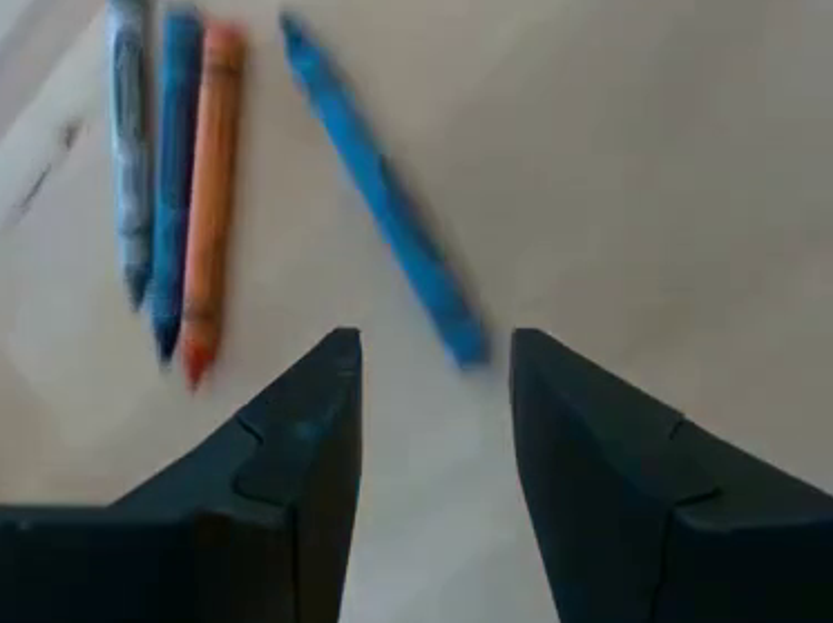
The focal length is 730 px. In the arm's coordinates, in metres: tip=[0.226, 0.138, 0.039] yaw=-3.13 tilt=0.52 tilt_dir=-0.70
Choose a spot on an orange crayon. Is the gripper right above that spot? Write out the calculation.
Orange crayon: at (211, 193)
Spot straight below the gripper: (518, 324)
Gap right in the picture ≈ -0.074 m
Gap up in the picture ≈ 0.030 m
Picture right, in the arm's axes = (cos(yaw), sin(yaw)) = (cos(-3.13), sin(-3.13)) = (-1.000, -0.012)
Picture up, in the arm's axes = (-sin(yaw), cos(yaw)) = (0.012, -1.000)
Move = gap right · picture right + gap up · picture up = -0.074 · (-1.000, -0.012) + 0.030 · (0.012, -1.000) = (0.074, -0.029) m
Goal = tip + move = (0.226, 0.138) + (0.074, -0.029) = (0.300, 0.109) m
Length of the move = √(0.074² + (-0.029)²) = 0.079 m
Lined up (within 0.02 m)? 0.079 ≥ 0.02, so no
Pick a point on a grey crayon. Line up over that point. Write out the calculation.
Grey crayon: at (130, 126)
Spot straight below the gripper: (518, 324)
Gap right in the picture ≈ -0.098 m
Gap up in the picture ≈ 0.048 m
Picture right, in the arm's axes = (cos(yaw), sin(yaw)) = (cos(-3.13), sin(-3.13)) = (-1.000, -0.012)
Picture up, in the arm's axes = (-sin(yaw), cos(yaw)) = (0.012, -1.000)
Move = gap right · picture right + gap up · picture up = -0.098 · (-1.000, -0.012) + 0.048 · (0.012, -1.000) = (0.099, -0.047) m
Goal = tip + move = (0.226, 0.138) + (0.099, -0.047) = (0.325, 0.091) m
Length of the move = √(0.099² + (-0.047)²) = 0.110 m
Lined up before the move (within 0.02 m)? 0.110 ≥ 0.02, so no
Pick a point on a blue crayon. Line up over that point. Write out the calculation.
Blue crayon: at (175, 168)
Spot straight below the gripper: (518, 324)
Gap right in the picture ≈ -0.084 m
Gap up in the picture ≈ 0.036 m
Picture right, in the arm's axes = (cos(yaw), sin(yaw)) = (cos(-3.13), sin(-3.13)) = (-1.000, -0.012)
Picture up, in the arm's axes = (-sin(yaw), cos(yaw)) = (0.012, -1.000)
Move = gap right · picture right + gap up · picture up = -0.084 · (-1.000, -0.012) + 0.036 · (0.012, -1.000) = (0.084, -0.035) m
Goal = tip + move = (0.226, 0.138) + (0.084, -0.035) = (0.310, 0.103) m
Length of the move = √(0.084² + (-0.035)²) = 0.091 m
Lined up before the move (within 0.02 m)? 0.091 ≥ 0.02, so no
